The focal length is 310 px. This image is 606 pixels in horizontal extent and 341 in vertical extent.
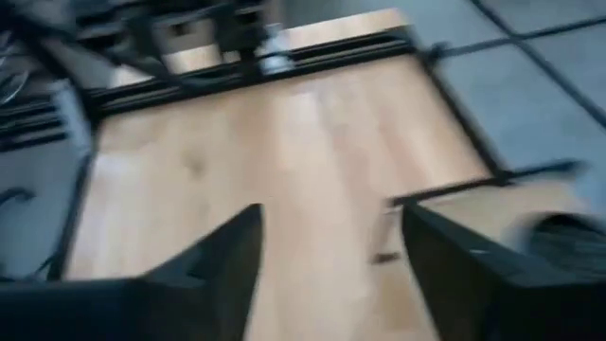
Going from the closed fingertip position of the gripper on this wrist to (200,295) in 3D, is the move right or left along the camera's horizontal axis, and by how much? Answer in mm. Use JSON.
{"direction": "left", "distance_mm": 30}

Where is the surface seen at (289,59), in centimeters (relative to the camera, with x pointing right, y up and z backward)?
(-3.2, 26.0, -71.2)

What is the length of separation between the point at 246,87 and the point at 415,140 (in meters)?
0.384

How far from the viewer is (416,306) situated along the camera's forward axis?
413 millimetres

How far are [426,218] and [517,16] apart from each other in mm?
2662

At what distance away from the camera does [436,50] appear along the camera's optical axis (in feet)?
2.144

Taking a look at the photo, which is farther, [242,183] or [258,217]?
[242,183]

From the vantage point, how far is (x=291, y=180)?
0.545 metres

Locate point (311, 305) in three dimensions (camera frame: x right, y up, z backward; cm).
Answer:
(1.3, -18.7, -42.8)

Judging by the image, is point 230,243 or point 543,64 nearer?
point 230,243

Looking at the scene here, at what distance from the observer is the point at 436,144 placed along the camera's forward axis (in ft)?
1.818

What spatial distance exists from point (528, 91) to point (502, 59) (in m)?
0.297

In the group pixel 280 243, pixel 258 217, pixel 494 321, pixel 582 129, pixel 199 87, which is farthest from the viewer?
pixel 582 129

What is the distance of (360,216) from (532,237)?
0.234m

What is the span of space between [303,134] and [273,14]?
0.802ft

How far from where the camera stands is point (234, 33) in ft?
1.934

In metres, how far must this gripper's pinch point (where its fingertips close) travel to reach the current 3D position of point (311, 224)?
0.391

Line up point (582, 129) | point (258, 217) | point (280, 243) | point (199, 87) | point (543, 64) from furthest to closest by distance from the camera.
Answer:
point (543, 64) → point (582, 129) → point (199, 87) → point (280, 243) → point (258, 217)

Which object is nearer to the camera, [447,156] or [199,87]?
[447,156]

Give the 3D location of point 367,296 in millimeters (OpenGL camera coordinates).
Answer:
(90, -174, -426)

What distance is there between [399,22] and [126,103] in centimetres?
68.3

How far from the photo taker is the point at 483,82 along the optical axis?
5.764 feet

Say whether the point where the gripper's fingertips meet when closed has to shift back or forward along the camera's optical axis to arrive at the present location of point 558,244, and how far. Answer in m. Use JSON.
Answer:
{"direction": "forward", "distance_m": 0.188}

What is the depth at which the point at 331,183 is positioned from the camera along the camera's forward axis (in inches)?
21.00

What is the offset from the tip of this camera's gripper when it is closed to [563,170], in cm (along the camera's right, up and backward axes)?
(25.7, 2.0, -20.4)

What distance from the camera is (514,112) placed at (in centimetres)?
161.2

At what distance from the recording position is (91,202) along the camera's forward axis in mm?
566
